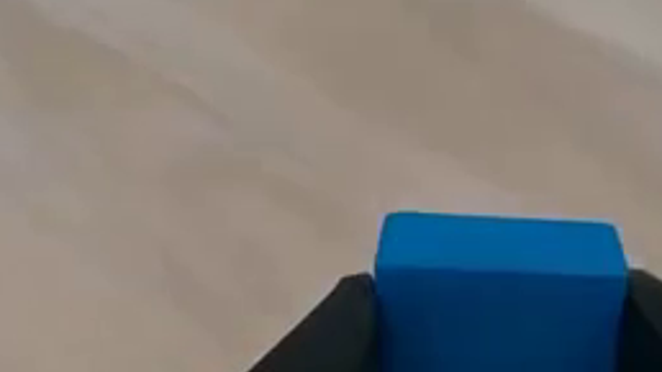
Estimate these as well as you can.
<question>Let me know the depth of pixel (486, 62). Report lengths in cm. Number only.</question>
<answer>19.7</answer>
<question>Let me know the depth of the blue bar block at pixel (504, 339). Report lengths in cm. Number only.</question>
<answer>9.7</answer>
<question>How far is pixel (132, 365) from the blue bar block at pixel (504, 339), in cm? Number only.</question>
<answer>12.3</answer>
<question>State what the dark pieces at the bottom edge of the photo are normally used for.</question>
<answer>Gripping and holding objects</answer>
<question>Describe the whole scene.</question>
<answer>A smooth blue block with slightly rounded edges sits at the lower right, between two dark gripper fingers. Behind it is a plain beige-grey surface with soft, blurry diagonal streaks. Nothing else is clearly visible.</answer>
